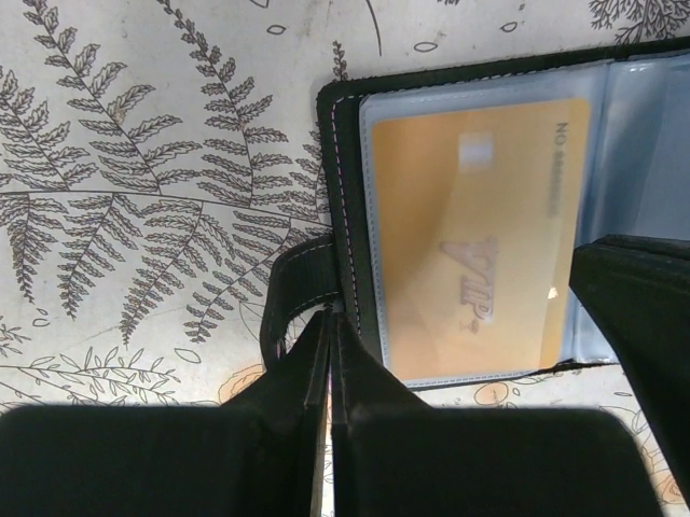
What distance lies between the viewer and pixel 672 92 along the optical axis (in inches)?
4.79

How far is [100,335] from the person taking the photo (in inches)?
5.77

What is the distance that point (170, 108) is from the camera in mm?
118

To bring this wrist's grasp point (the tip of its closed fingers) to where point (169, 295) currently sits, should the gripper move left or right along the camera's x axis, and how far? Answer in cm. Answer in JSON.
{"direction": "left", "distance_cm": 5.0}

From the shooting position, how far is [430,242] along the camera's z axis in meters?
0.13

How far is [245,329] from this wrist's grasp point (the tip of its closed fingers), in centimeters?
2.8

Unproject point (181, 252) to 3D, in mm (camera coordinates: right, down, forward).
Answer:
(-48, -2, 136)

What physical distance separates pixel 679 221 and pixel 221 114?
0.442 ft

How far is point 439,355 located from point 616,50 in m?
0.10

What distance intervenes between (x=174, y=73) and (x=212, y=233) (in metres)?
0.04

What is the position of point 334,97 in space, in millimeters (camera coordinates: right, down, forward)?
(-3, -41, 119)

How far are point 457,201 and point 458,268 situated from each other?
0.02m

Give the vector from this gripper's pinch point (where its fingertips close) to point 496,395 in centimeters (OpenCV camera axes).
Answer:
(6.0, 3.1, 2.2)

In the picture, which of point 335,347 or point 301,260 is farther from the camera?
point 301,260

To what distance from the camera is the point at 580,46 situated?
0.392 ft

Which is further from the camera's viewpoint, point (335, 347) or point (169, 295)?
point (169, 295)

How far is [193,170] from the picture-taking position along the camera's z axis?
0.13m

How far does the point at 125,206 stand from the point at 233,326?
0.161 feet

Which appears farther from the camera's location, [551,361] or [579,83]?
[551,361]

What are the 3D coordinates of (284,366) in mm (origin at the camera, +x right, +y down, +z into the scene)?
(-13, 23, 97)

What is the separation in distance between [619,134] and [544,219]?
0.03 metres

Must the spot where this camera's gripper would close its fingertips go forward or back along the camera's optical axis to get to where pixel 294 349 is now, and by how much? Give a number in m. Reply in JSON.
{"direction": "back", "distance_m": 0.040}

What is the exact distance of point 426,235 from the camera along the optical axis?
132 millimetres

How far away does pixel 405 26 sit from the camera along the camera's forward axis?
114 mm

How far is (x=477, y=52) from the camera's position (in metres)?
0.12
